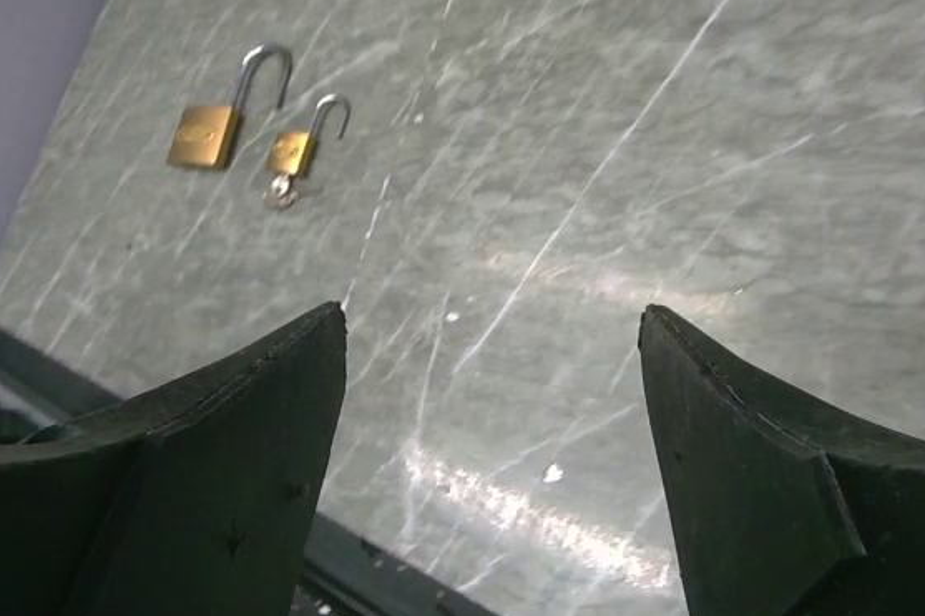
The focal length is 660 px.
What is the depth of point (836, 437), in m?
0.075
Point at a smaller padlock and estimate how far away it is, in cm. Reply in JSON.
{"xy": [294, 146], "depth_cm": 48.4}
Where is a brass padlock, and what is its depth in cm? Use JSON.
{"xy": [201, 143], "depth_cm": 53.7}
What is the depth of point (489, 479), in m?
0.342
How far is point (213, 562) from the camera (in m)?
0.084
